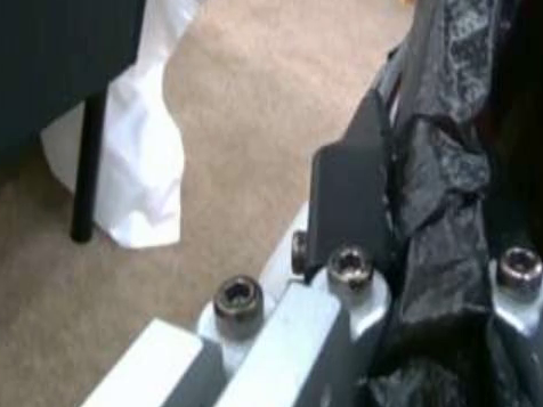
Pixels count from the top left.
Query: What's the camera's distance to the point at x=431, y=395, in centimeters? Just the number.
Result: 9.1
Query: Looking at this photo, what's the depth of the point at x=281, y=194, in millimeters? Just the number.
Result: 949
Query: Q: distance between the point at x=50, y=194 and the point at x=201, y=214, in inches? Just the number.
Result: 8.1
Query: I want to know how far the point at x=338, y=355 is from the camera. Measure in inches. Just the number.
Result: 3.4
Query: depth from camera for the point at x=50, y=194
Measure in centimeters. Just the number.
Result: 80.5
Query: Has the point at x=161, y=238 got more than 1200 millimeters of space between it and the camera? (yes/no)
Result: No
